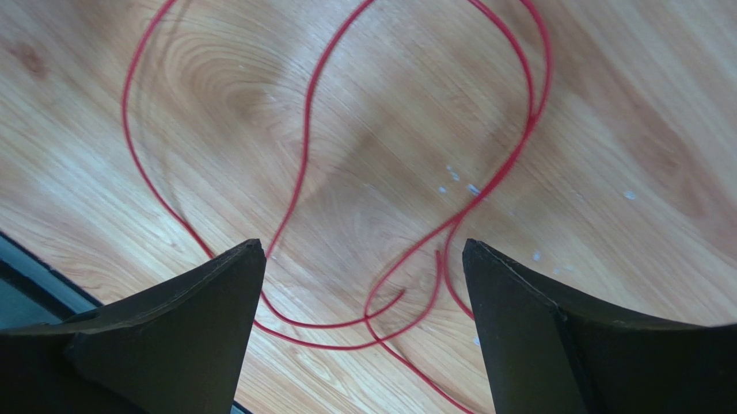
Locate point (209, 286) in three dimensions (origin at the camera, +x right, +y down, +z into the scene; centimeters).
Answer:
(-4.1, 2.2, 9.8)

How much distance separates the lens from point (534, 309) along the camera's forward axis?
8.6 centimetres

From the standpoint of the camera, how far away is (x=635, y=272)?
148mm

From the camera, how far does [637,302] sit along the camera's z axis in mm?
153

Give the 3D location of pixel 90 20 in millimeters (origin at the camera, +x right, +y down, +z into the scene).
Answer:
(-109, -74, 146)

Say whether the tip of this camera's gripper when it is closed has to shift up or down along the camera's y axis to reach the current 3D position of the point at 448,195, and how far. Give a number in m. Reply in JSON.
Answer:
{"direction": "up", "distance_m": 0.021}

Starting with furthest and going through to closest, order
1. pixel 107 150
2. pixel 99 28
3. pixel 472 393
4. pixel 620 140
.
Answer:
pixel 472 393
pixel 107 150
pixel 99 28
pixel 620 140

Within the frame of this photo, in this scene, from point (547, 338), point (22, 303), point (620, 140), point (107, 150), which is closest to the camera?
point (547, 338)

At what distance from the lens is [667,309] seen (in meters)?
0.152

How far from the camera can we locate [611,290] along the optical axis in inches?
6.04

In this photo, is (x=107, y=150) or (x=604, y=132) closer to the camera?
(x=604, y=132)

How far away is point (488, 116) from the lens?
0.132m

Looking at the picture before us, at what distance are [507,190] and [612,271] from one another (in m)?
0.056

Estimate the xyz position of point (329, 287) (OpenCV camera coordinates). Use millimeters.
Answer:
(-17, 40, 184)

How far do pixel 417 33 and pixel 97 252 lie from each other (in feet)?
0.675

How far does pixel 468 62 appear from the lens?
0.126m

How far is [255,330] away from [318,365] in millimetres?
41

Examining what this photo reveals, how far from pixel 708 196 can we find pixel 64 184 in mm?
282

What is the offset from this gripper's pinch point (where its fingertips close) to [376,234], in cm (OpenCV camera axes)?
(0.6, -0.4, 1.5)

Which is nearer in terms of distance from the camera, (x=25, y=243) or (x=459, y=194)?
(x=459, y=194)

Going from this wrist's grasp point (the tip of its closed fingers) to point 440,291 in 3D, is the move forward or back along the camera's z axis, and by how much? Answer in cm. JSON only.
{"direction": "forward", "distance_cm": 2.2}

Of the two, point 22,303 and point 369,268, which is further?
point 22,303

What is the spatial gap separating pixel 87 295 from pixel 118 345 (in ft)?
0.700

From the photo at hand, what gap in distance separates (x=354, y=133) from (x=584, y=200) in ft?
0.299

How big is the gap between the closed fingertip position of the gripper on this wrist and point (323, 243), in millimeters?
29

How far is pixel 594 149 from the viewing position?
13.0 centimetres

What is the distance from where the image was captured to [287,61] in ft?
0.453
